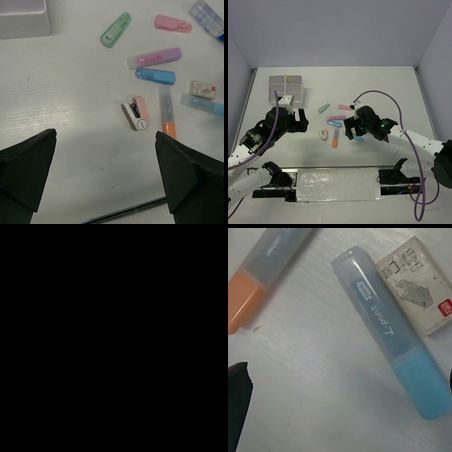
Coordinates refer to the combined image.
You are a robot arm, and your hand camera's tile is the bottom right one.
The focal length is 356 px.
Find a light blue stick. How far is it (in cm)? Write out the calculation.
Position in the image: (392, 332)
Edges: (344, 253), (444, 414)
Apparent span = √((444 − 344)² + (414 − 253)²) = 190 px
Actual span ≈ 11.7 cm
Depth = focal length × actual span / apparent span = 356 × 11.7 / 190 = 21.9 cm
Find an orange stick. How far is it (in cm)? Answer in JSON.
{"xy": [273, 252], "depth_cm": 22.5}
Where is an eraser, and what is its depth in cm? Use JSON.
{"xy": [420, 286], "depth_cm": 20.9}
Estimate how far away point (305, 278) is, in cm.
23.8
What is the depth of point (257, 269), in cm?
22.7
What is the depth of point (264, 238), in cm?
22.6
